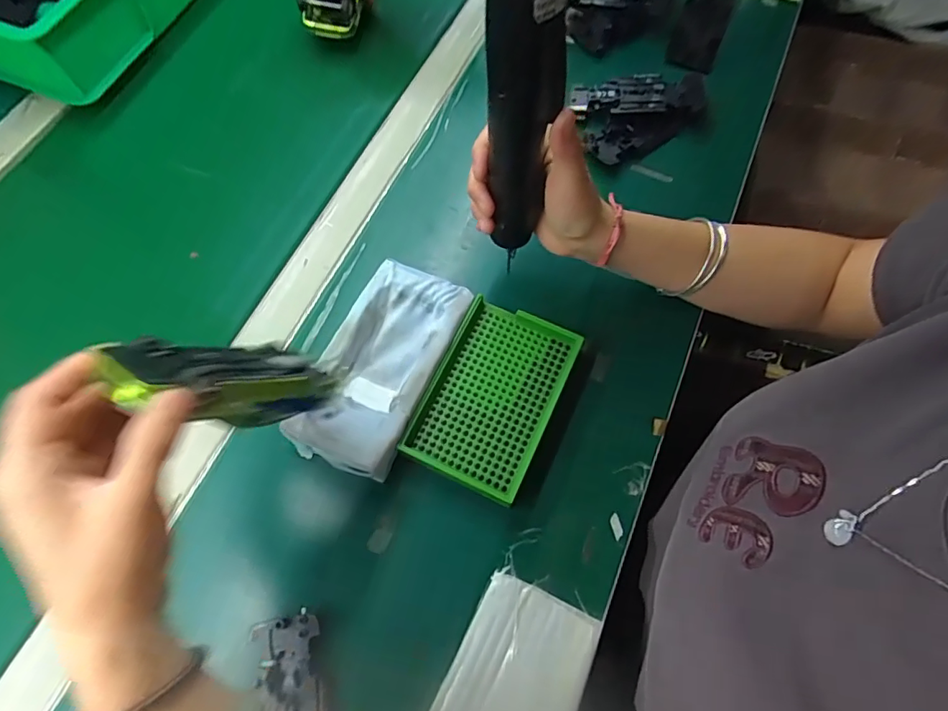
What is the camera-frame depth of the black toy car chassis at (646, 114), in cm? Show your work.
Edges: (570, 109), (704, 82)
Actual span parallel to the image plane ≈ 13.2 cm
Span in pixels = √((704 − 570)² + (109 − 82)²) = 137 px
Focal length ≈ 510 px
Distance = focal length × actual span / span in pixels = 510 × 13.2 / 137 = 49.1 cm
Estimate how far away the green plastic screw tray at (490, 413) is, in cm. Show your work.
Edges: (528, 313), (453, 480)
Actual span parallel to the image plane ≈ 13.7 cm
Span in pixels = √((528 − 453)² + (480 − 313)²) = 183 px
Distance = focal length × actual span / span in pixels = 510 × 13.7 / 183 = 38.2 cm
